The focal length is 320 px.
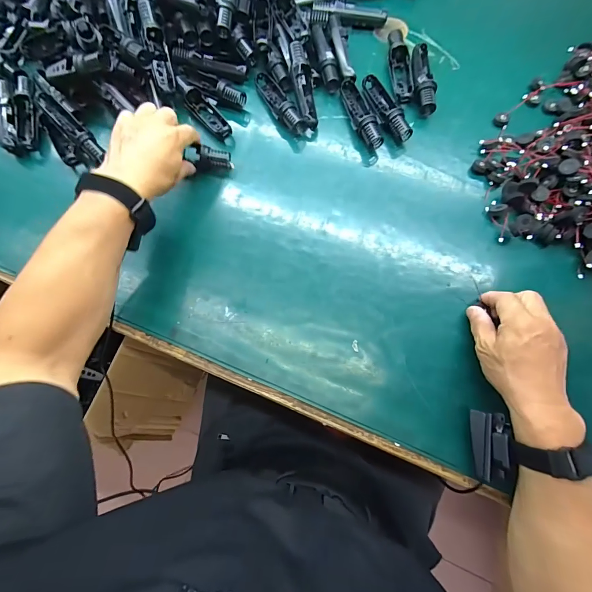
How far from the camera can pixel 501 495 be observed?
354mm

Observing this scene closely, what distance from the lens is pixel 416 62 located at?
49.2 centimetres

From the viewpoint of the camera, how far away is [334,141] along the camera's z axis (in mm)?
483

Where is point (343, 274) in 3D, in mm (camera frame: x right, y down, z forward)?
(63, -29, 424)

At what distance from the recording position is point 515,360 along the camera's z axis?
12.52 inches

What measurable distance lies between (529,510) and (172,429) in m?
0.619

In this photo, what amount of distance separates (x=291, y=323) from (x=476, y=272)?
0.251 m

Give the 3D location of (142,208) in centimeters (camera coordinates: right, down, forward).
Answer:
(-16.9, -9.7, 35.1)

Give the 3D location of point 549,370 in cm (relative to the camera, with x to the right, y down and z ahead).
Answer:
(24.9, 7.3, 31.3)

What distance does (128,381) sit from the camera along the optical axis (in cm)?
57.1

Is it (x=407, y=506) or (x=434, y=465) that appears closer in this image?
(x=434, y=465)

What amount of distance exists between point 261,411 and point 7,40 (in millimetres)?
735

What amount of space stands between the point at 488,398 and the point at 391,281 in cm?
17.5

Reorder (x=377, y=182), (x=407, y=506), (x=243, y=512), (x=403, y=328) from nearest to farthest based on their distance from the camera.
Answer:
(x=243, y=512) < (x=403, y=328) < (x=377, y=182) < (x=407, y=506)

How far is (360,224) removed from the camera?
443 mm

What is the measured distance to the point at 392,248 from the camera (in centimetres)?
43.3

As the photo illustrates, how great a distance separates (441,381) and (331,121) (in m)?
0.411

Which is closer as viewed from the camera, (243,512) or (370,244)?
(243,512)

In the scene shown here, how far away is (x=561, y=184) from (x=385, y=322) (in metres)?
0.299

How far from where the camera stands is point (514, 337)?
32.4cm

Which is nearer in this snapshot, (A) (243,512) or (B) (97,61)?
(A) (243,512)

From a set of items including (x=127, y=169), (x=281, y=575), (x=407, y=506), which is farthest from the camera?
(x=407, y=506)

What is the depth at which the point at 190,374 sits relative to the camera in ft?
2.242
